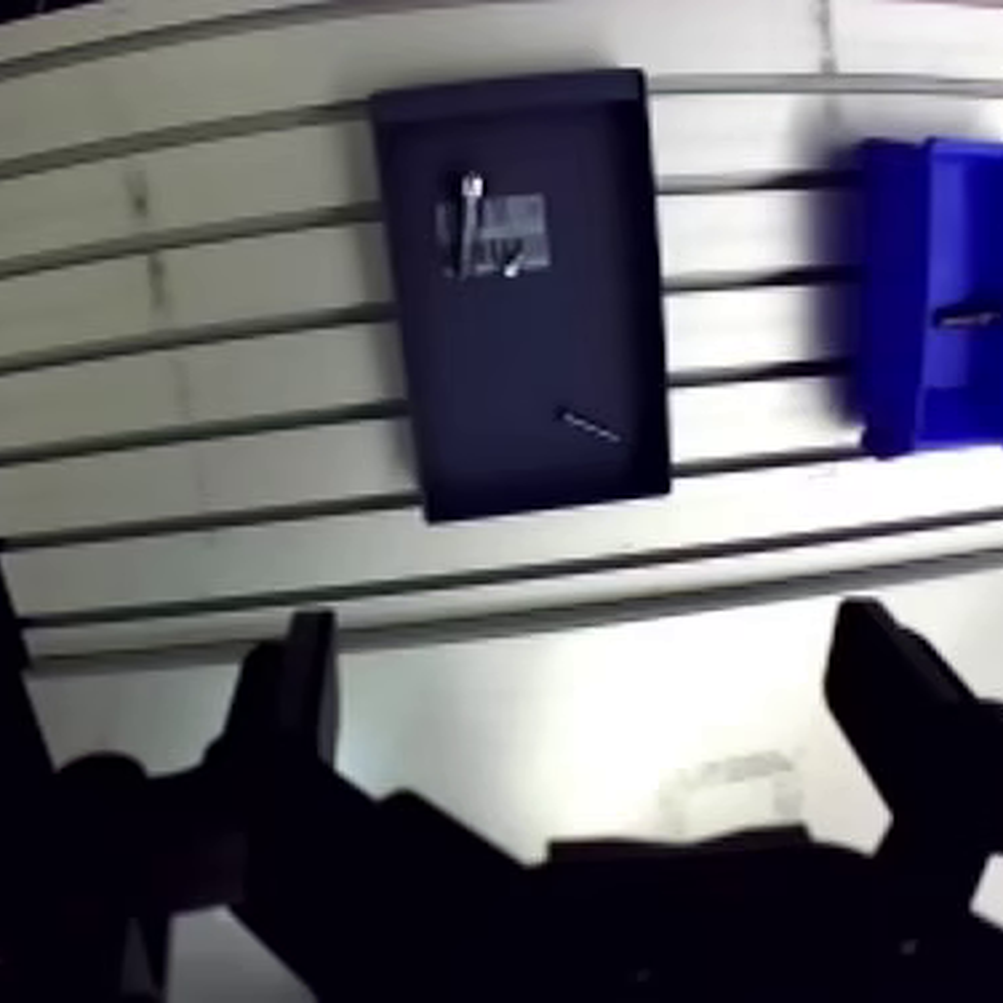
(1) Can the hand, opened 0.3 metres, get around the dark tray? Yes or no?
Solution: Yes.
(2) Q: distance between the slim dark bolt located at (590, 428) and the blue bin located at (894, 265), in m?
Solution: About 0.175 metres.
(3) Can you tell how far the blue bin is from the camera, in m?
Solution: About 0.446 metres.
